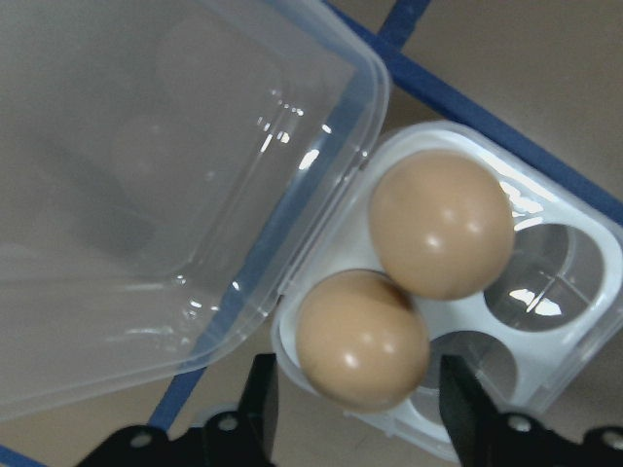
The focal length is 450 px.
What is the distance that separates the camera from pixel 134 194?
173mm

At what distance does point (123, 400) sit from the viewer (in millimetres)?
201

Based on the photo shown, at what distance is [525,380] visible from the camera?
0.16m

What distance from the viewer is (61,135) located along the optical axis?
0.17 m

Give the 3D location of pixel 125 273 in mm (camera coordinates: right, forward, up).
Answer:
(-76, 180, -16)

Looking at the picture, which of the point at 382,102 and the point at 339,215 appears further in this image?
the point at 382,102

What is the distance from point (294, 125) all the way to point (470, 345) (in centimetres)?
10.9

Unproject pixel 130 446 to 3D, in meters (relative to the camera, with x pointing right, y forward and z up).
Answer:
(-0.041, 0.100, -0.047)

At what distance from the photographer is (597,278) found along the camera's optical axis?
155 millimetres

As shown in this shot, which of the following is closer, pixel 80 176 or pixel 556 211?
pixel 556 211

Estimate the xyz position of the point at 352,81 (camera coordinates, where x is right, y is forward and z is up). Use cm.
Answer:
(1.3, 16.2, 5.5)

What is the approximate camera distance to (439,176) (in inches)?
4.79

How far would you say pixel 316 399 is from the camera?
20.1 centimetres

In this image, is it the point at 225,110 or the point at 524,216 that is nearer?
the point at 524,216

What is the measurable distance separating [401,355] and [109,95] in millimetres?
134

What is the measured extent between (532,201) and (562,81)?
0.176 feet

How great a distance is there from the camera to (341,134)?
0.545 feet

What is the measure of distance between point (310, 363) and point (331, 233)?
4.0 cm

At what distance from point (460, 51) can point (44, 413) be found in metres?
0.23

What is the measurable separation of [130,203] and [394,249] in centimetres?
10.7

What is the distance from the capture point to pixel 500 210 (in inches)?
4.74
